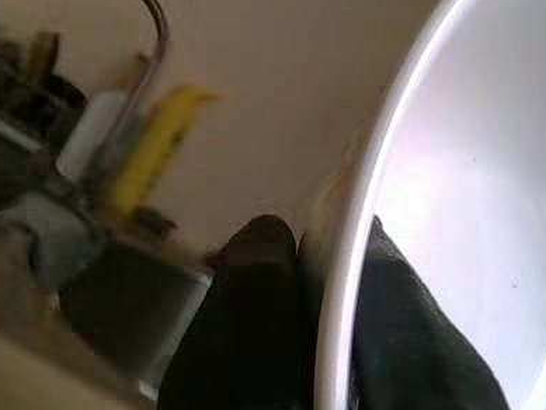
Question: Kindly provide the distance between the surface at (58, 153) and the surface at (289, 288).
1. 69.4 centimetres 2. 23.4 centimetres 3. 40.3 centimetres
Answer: 1.

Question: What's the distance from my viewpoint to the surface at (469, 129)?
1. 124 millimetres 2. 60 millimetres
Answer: 1.

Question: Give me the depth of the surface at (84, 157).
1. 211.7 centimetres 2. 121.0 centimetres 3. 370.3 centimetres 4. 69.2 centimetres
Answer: 4.

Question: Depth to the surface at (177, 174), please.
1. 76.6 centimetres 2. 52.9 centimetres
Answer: 1.

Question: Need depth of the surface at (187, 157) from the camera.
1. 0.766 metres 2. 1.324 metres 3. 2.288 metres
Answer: 1.

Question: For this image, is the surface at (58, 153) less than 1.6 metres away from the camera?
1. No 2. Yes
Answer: 2.

